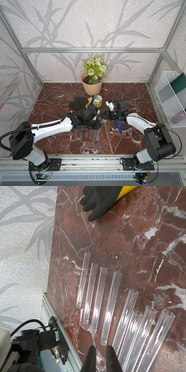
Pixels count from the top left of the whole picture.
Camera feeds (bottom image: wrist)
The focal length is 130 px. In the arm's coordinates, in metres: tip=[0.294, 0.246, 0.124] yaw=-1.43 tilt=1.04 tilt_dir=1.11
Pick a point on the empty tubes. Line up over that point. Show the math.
Empty tubes: at (112, 304)
Spot straight below the gripper: (174, 324)
Offset right in the image ≈ -0.120 m
Offset up in the image ≈ 0.010 m
Image right, in the arm's axes = (cos(yaw), sin(yaw)) = (cos(-1.43), sin(-1.43)) = (0.140, -0.990)
Image up, in the arm's axes = (-sin(yaw), cos(yaw)) = (0.990, 0.140)
Move = offset right × image right + offset up × image up = -0.120 × (0.140, -0.990) + 0.010 × (0.990, 0.140) = (-0.007, 0.120) m
Goal = tip + move = (0.294, 0.246) + (-0.007, 0.120) = (0.287, 0.366) m
Length of the move = √((-0.007)² + 0.120²) = 0.120 m
Lined up to begin with (within 0.02 m)? 0.120 ≥ 0.02, so no
